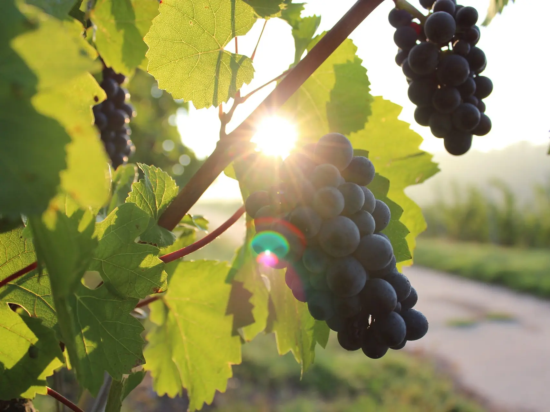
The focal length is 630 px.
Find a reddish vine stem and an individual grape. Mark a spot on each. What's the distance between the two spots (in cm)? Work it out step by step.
Reddish vine stem: pixel (204, 239), depth ≈ 26.2 cm
Individual grape: pixel (339, 236), depth ≈ 20.9 cm
Offset in the image plane ≈ 5.1 cm
Depth offset = 26.2 − 20.9 = 5.3 cm
Total distance = √(offset in the image plane² + depth offset²) = √(5.1² + 5.3²) = 7.4 cm
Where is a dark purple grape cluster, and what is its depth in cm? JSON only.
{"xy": [337, 247], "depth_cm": 21.0}
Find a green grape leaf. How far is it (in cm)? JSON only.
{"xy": [396, 161], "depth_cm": 30.9}
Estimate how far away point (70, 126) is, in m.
0.151
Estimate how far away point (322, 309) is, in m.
0.217
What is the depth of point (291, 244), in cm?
21.4
